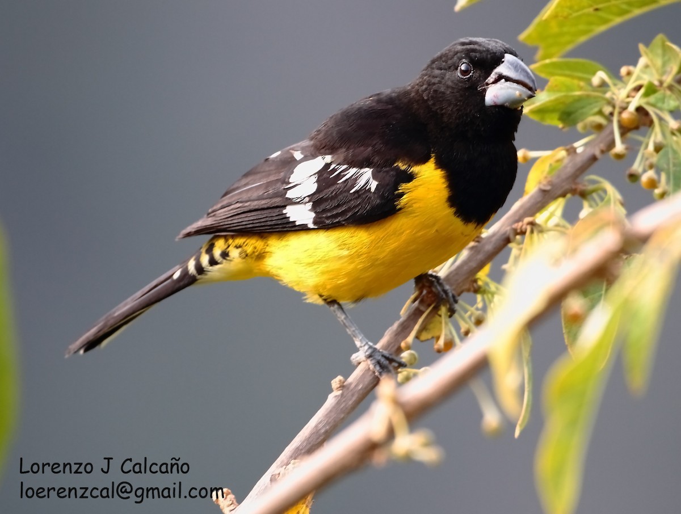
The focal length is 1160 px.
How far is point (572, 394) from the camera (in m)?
0.230
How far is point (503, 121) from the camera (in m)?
0.459
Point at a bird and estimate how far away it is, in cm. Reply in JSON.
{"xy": [365, 194], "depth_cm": 45.9}
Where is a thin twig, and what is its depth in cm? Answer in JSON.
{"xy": [416, 310], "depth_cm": 41.9}
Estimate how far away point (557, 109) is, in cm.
39.3
